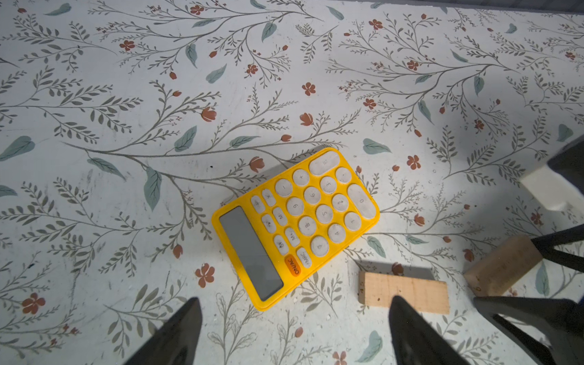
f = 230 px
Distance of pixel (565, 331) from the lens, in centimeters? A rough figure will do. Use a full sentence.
In this image, the depth of pixel (565, 331) is roughly 13 cm.
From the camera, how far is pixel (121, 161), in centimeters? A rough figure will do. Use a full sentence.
The camera sees pixel (121, 161) at a depth of 22 cm.
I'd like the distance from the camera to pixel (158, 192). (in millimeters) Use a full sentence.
The depth of pixel (158, 192) is 217 mm.
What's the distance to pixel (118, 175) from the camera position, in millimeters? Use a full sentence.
Pixel (118, 175) has a depth from the camera of 219 mm.
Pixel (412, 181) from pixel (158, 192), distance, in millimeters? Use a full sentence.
The vector from pixel (412, 181) to pixel (158, 192) has a length of 256 mm.
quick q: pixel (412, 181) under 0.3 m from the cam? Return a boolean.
true
